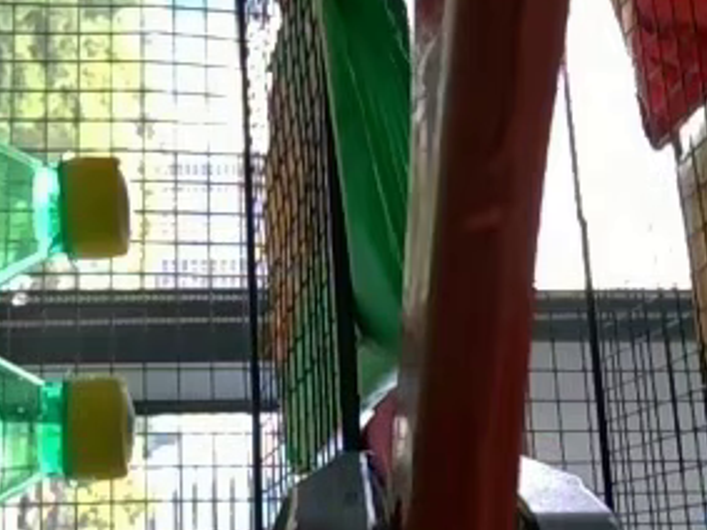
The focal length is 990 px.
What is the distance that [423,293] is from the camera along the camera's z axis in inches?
2.44

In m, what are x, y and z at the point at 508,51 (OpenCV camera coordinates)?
(0.009, -0.012, 0.060)

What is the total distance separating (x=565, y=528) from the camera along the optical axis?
0.246 feet

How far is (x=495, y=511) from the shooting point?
0.063 meters

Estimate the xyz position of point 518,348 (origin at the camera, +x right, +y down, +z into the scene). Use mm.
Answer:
(10, 5, 61)

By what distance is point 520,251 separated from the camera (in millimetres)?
60

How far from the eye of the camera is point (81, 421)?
0.267 metres

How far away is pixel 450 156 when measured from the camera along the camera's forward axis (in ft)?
0.199

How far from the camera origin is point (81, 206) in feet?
0.915

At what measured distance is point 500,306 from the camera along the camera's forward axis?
6.0 centimetres

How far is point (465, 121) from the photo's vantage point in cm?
6.0
